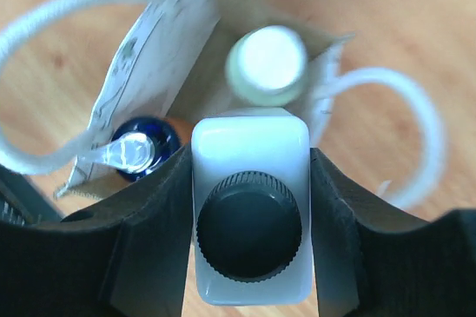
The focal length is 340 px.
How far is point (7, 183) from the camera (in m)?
0.388
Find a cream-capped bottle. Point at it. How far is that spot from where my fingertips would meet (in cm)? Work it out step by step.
Where the fingertips would meet: at (254, 155), depth ≈ 14.9 cm
Cream-capped bottle: at (267, 63), depth ≈ 25.0 cm
Ahead = object depth - fingertip depth = 25.0 - 14.9 = 10.1 cm
Right of the fingertips ≈ 0.5 cm
Down from the fingertips ≈ -5.4 cm
Total distance = √(ahead² + right² + down²) = √(10.1² + 0.5² + (-5.4)²) = 11.5 cm
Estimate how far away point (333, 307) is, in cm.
8.5
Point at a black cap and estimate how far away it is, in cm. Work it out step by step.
Pixel: (249, 226)
Edges: (249, 171), (249, 281)
Size in the image = 281 - 171 = 110 px
Actual size ≈ 3.5 cm
Distance from the camera = focal length · actual size / size in the image = 340 · 3.5 / 110 = 10.8 cm
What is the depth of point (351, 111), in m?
0.414
